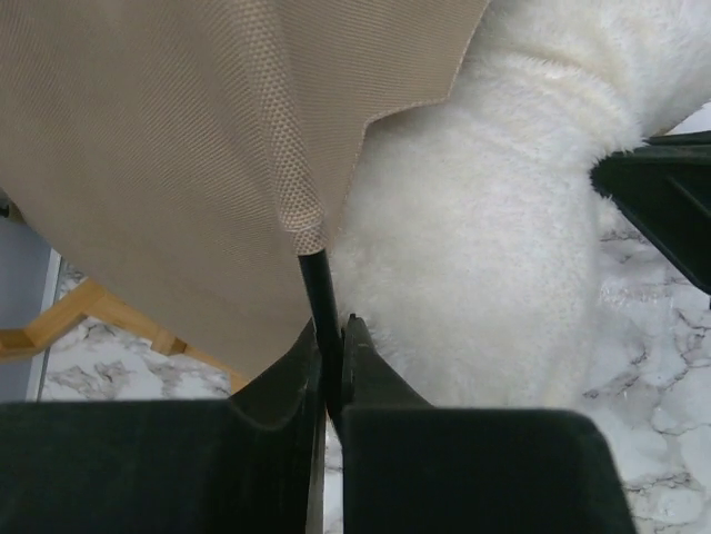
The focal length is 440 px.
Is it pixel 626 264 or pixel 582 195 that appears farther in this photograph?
pixel 626 264

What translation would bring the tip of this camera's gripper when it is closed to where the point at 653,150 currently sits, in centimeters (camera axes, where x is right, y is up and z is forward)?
(13.1, 7.0, 3.2)

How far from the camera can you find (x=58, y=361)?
14.40 inches

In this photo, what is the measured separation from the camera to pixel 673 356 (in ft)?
1.16

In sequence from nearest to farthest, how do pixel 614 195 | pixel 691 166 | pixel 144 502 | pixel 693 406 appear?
pixel 144 502, pixel 691 166, pixel 614 195, pixel 693 406

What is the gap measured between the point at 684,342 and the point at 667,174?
0.24 m

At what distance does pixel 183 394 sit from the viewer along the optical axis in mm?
360

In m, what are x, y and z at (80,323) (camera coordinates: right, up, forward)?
(-0.238, -0.043, 0.368)

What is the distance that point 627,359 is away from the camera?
0.35 meters

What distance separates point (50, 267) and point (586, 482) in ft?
1.48

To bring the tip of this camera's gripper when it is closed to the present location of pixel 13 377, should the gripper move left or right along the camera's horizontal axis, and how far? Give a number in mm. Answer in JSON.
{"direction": "left", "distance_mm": 282}

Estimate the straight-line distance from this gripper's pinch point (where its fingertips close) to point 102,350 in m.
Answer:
0.31

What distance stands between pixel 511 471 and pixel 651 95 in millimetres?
207

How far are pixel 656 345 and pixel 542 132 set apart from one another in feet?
0.90

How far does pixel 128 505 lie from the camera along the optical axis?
0.097 feet

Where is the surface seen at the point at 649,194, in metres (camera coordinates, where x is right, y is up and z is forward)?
(0.126, 0.034, 0.187)

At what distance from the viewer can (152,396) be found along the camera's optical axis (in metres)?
0.36

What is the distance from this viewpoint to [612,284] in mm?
361

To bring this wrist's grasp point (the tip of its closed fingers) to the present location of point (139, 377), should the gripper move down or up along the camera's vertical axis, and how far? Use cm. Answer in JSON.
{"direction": "down", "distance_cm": 6.9}

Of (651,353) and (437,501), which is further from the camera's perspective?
(651,353)

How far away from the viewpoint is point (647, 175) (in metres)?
0.18

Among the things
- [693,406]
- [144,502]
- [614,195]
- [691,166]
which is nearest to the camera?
[144,502]

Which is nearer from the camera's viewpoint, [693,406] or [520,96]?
[520,96]

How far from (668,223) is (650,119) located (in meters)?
0.05

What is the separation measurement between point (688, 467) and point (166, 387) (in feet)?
1.40

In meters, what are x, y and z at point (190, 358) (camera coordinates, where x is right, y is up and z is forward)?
(-0.141, -0.072, 0.363)

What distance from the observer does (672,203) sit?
0.18 metres
